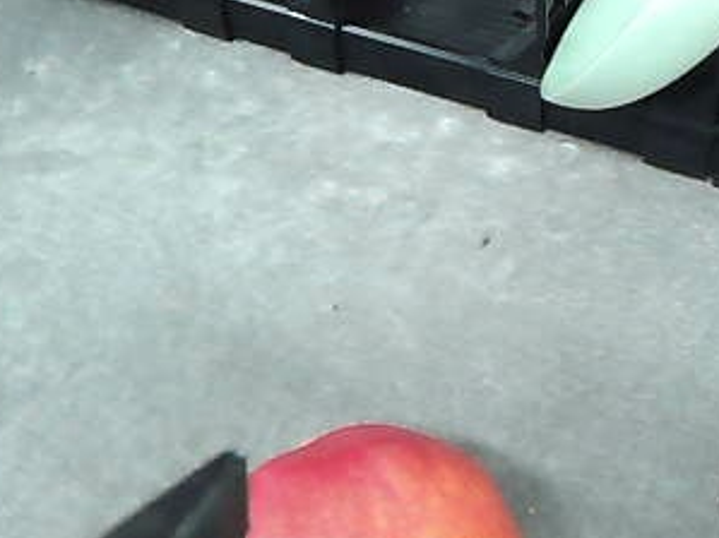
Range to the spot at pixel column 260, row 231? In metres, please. It's about 0.396 metres away.
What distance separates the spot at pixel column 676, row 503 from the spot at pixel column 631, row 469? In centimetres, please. About 1.6 centimetres.
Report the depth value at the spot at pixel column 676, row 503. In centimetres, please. 30.9 centimetres.
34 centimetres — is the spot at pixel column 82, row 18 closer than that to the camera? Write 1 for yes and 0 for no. 0
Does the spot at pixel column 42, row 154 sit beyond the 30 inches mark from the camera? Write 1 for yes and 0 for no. 0
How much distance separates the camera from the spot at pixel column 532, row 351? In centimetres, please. Maybe 34.5 centimetres.
